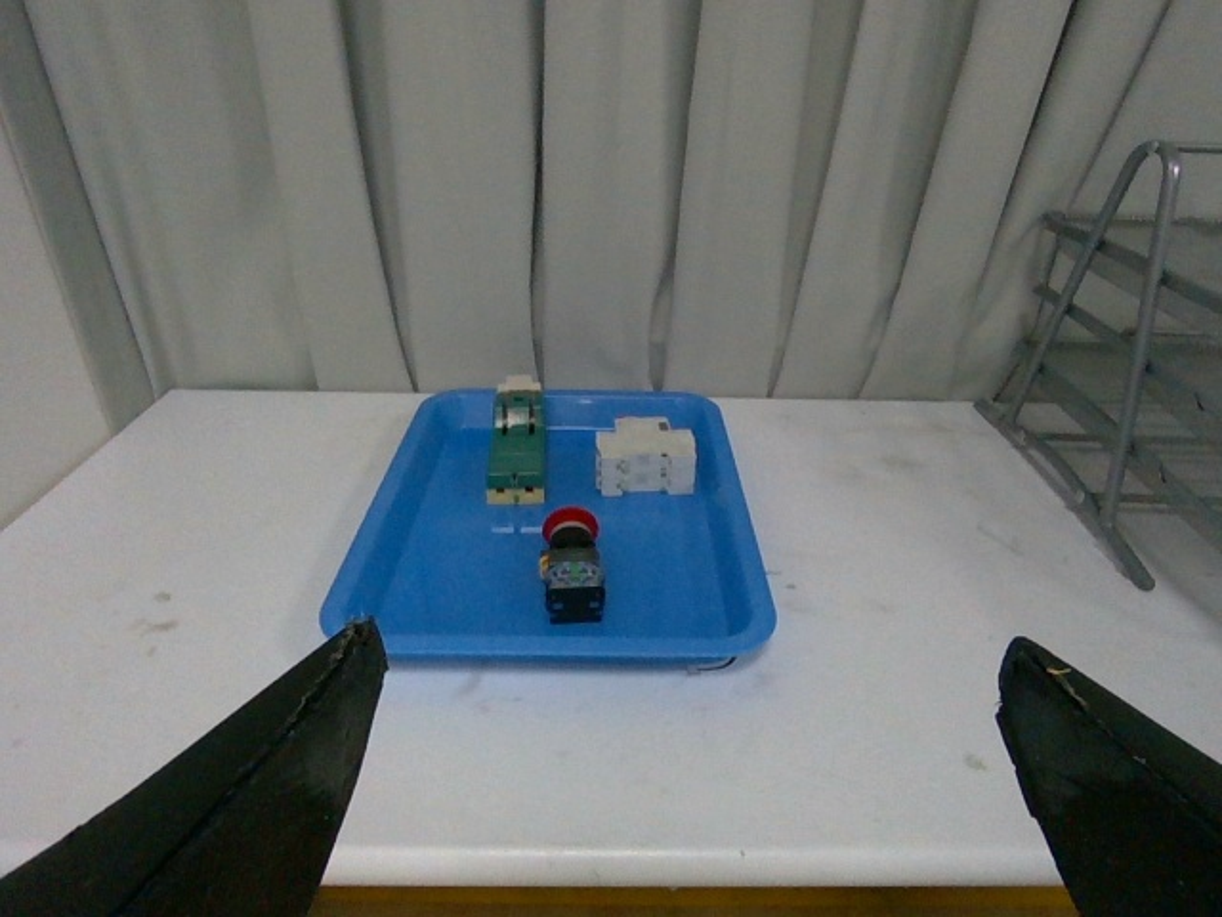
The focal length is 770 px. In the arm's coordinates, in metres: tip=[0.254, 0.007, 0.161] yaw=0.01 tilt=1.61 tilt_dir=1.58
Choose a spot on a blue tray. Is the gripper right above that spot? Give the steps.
Blue tray: at (440, 564)
Where the gripper would land: below the image
Offset right in the image ≈ -0.120 m
Offset up in the image ≈ 0.356 m
Image right, in the arm's axes = (cos(yaw), sin(yaw)) = (cos(0.01), sin(0.01)) = (1.000, 0.010)
Image up, in the arm's axes = (-sin(yaw), cos(yaw)) = (-0.010, 1.000)
Move = offset right × image right + offset up × image up = -0.120 × (1.000, 0.010) + 0.356 × (-0.010, 1.000) = (-0.124, 0.355) m
Goal = tip + move = (0.254, 0.007) + (-0.124, 0.355) = (0.130, 0.362) m
Length of the move = √((-0.124)² + 0.355²) = 0.376 m
Lined up (within 0.02 m)? 0.376 ≥ 0.02, so no
